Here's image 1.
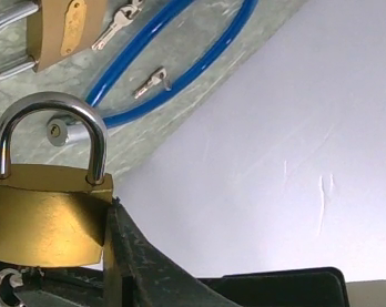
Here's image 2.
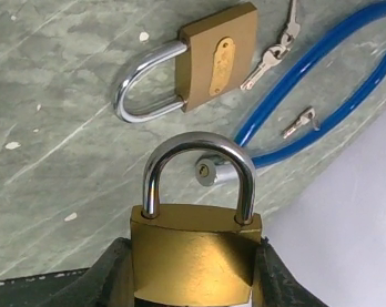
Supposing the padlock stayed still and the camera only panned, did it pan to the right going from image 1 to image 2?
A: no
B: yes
A

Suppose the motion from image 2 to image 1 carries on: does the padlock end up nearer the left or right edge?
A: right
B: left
B

